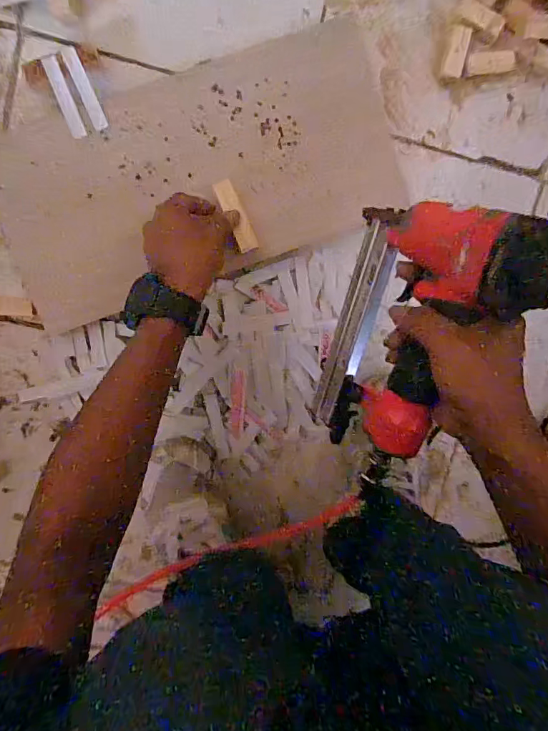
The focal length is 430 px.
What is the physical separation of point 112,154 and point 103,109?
47 millimetres

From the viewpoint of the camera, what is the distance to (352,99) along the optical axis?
1.461 feet

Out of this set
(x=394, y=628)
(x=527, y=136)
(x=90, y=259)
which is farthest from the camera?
(x=527, y=136)

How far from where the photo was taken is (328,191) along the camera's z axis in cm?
45.6

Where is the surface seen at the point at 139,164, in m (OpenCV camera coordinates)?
(-0.140, -0.210, 0.409)

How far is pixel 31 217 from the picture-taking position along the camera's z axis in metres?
0.416

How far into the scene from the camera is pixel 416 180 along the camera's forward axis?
48.1cm

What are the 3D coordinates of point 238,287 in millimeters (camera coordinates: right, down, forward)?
(-40, -87, 453)

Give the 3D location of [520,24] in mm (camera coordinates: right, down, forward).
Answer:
(259, -362, 430)

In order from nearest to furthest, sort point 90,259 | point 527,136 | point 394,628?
point 394,628 < point 90,259 < point 527,136

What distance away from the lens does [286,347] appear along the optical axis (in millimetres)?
488

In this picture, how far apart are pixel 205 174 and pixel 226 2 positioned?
17.9cm

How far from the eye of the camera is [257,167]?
16.93 inches

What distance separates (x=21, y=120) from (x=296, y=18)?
0.308m

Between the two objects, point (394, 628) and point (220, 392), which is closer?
point (394, 628)

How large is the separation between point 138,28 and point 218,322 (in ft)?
1.034

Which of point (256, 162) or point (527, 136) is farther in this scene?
point (527, 136)

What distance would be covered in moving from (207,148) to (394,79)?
22.4cm

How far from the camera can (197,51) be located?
400 millimetres

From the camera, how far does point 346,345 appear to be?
0.414 m

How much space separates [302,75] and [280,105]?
1.71 inches

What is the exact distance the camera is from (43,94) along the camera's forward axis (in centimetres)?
38.6

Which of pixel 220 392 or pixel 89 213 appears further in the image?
pixel 220 392
